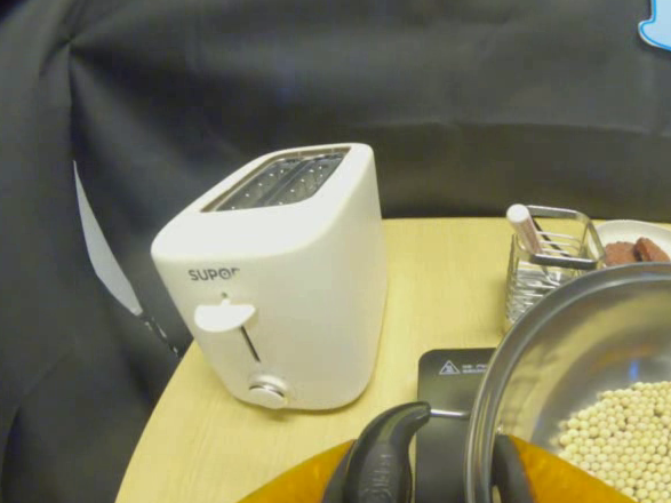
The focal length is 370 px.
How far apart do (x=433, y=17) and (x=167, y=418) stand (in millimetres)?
590

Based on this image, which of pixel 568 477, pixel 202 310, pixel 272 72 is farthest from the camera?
pixel 272 72

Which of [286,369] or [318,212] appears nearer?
[318,212]

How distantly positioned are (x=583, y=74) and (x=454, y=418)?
0.512 meters

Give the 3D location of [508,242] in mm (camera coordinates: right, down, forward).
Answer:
(228, -16, 447)

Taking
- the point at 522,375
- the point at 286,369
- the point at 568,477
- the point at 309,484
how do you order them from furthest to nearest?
the point at 286,369
the point at 522,375
the point at 309,484
the point at 568,477

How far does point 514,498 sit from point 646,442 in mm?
149

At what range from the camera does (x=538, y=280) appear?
26.9 cm

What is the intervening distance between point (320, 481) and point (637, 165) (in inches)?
23.73

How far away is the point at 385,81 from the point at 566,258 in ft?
1.135

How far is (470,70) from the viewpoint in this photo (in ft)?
1.332

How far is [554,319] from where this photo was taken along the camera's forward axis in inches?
6.47

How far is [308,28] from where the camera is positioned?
40.7 centimetres

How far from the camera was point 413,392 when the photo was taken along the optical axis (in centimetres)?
27.5

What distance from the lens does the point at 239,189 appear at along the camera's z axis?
0.930ft

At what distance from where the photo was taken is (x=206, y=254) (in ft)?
0.651

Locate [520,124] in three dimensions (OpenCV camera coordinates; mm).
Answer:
(241, -208, 429)

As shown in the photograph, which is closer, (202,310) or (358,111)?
(202,310)

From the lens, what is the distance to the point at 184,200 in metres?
0.577

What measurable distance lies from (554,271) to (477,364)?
0.113 metres

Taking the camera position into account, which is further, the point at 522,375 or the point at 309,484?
the point at 522,375

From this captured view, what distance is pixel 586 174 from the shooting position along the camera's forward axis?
1.436ft

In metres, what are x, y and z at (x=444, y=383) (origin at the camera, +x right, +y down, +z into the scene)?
(0.069, 0.099, 0.219)
